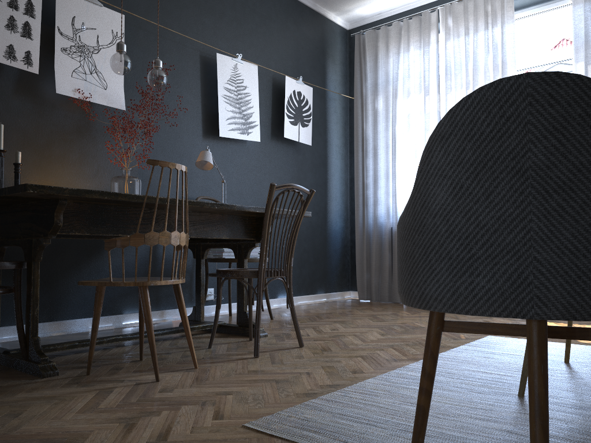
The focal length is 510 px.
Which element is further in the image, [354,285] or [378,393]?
[354,285]

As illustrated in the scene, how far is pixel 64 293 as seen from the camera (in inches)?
123

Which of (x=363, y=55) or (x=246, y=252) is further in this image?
(x=363, y=55)

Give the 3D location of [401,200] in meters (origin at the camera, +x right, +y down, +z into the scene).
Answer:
(1.03, -0.29, 5.00)

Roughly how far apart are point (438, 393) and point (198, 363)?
1040 mm

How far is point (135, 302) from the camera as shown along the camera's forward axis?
137 inches

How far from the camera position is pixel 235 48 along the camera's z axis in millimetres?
4305

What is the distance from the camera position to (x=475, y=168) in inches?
39.7

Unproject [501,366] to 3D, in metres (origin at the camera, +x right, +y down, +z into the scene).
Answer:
(0.87, 0.58, 2.15)

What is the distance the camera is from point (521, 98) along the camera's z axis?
94 centimetres

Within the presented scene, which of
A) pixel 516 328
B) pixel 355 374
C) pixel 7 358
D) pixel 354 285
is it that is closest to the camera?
pixel 516 328

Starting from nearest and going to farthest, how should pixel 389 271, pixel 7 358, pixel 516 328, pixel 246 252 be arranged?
pixel 516 328 → pixel 7 358 → pixel 246 252 → pixel 389 271

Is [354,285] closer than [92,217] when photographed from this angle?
No

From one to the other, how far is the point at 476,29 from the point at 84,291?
12.7ft

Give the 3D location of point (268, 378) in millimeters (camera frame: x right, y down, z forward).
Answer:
(-105, 573, 1967)

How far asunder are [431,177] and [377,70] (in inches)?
174

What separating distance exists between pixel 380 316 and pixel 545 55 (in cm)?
278

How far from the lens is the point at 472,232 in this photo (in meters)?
1.02

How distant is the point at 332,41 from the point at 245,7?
1.29 m

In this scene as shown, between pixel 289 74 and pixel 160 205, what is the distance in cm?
299

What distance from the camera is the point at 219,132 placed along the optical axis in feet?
13.6

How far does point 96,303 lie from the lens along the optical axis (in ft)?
6.70

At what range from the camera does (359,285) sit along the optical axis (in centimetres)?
522
